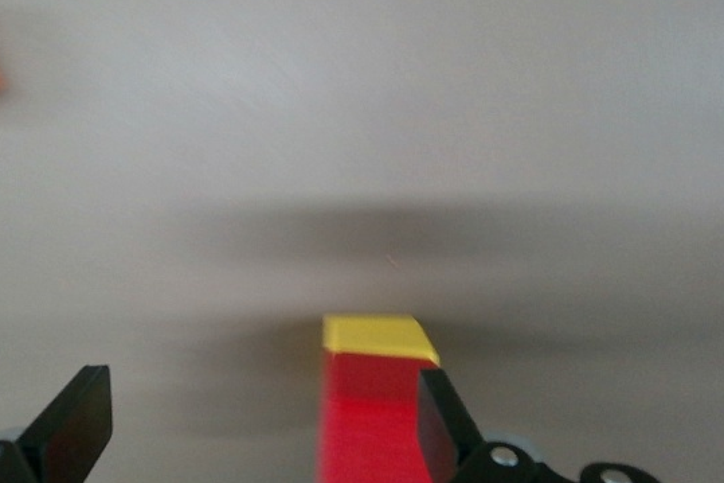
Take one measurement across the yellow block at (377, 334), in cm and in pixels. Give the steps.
Actual size ≈ 5.5 cm
Endpoints: (324, 328), (428, 340)
Size in pixels = √((428 − 324)² + (340 − 328)²) = 105 px
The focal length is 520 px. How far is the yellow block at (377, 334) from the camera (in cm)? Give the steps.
Depth = focal length × actual size / size in pixels = 520 × 5.5 / 105 = 27.2 cm
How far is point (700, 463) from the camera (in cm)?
28.9
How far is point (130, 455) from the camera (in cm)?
30.0
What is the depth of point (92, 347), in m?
0.296
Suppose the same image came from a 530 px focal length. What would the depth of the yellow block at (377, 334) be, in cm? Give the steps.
Depth = focal length × actual size / size in pixels = 530 × 5.5 / 105 = 27.8 cm
